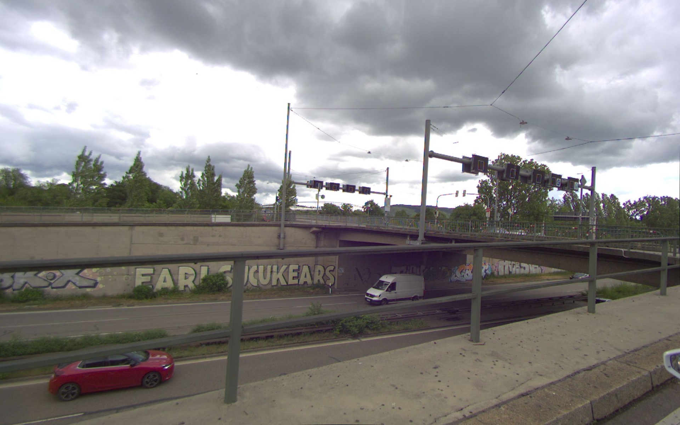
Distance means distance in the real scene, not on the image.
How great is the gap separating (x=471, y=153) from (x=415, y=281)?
1229 cm

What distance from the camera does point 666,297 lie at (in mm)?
5767

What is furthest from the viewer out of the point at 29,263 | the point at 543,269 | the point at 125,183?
the point at 543,269

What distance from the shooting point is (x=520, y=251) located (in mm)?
20453

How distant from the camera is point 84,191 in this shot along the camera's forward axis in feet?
118

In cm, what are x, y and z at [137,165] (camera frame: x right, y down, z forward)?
(-2242, -518, 3820)

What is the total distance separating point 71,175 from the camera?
36.0 m

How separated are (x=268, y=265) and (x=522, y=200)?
6633cm

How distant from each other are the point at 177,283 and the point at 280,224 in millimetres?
10608

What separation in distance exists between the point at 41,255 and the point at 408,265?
35.8 meters

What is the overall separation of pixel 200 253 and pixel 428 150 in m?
21.5

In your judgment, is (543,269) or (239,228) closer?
(239,228)

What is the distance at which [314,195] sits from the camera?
121ft

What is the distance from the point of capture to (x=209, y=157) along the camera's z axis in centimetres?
4883

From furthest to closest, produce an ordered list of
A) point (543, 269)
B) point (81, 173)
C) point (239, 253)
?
1. point (543, 269)
2. point (81, 173)
3. point (239, 253)

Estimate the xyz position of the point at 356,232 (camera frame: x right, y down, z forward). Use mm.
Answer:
(1373, 1647, 35230)

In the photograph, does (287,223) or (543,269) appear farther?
(543,269)

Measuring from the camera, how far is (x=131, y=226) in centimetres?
2890

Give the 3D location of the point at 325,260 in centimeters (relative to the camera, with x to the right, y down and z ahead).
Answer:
(-188, 471, 3803)

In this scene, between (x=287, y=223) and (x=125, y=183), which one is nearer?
(x=287, y=223)

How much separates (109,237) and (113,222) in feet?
3.79

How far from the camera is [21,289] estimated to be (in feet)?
82.9

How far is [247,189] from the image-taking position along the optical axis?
1790 inches
